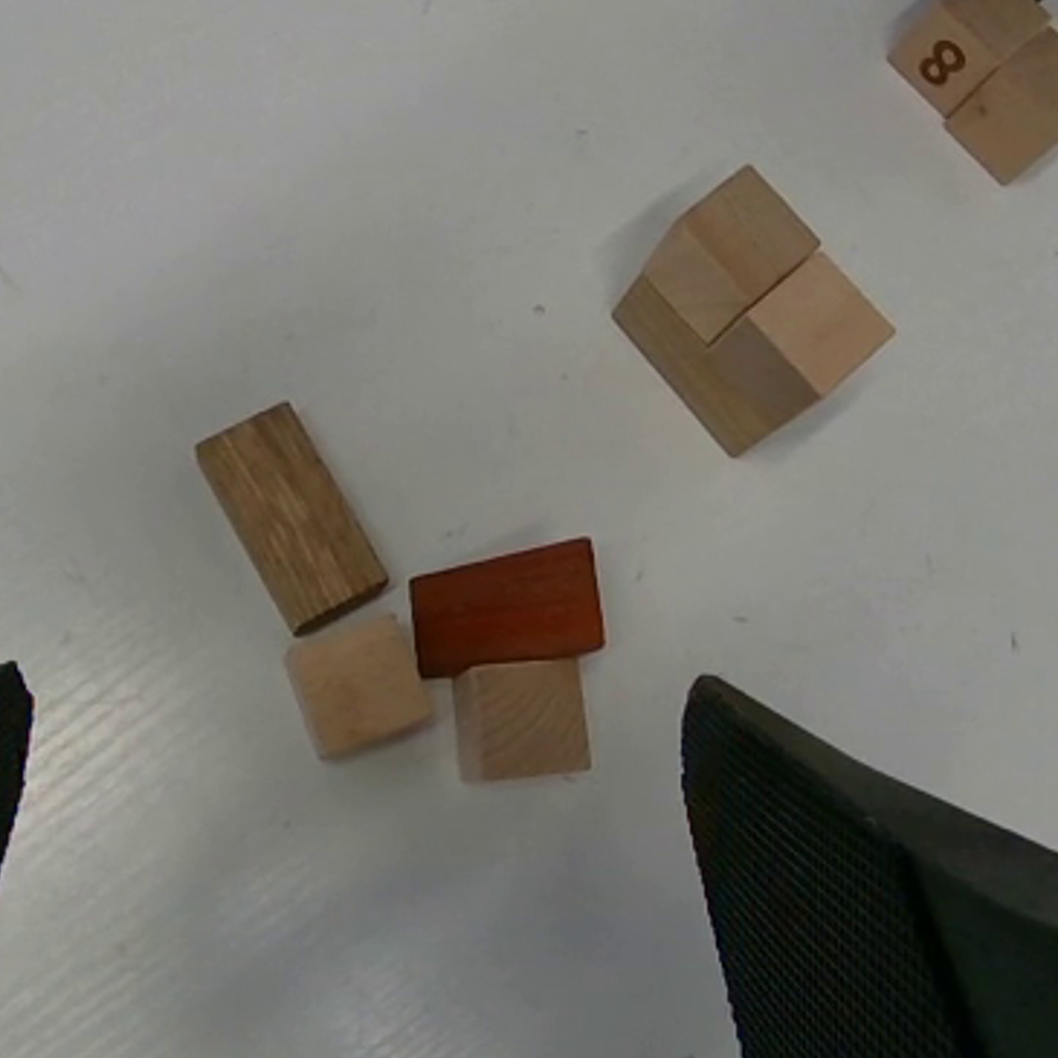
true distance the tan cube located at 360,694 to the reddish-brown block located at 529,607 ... 5.1 centimetres.
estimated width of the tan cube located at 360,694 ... 3.0 centimetres.
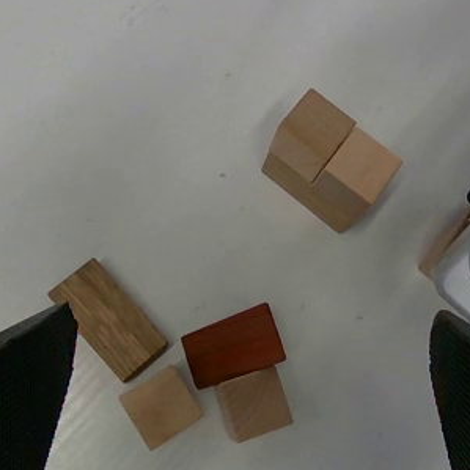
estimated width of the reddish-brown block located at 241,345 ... 2.8 centimetres.
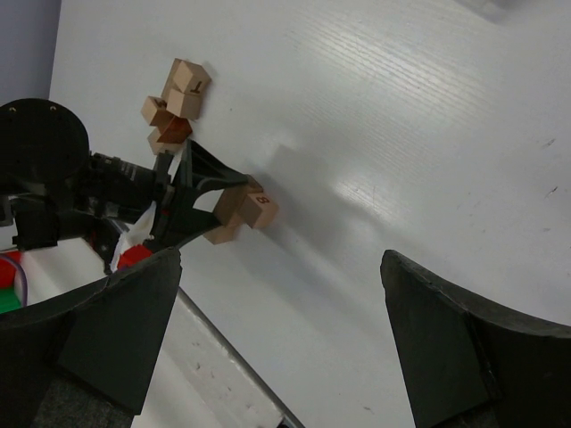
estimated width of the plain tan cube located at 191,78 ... 4.3 centimetres.
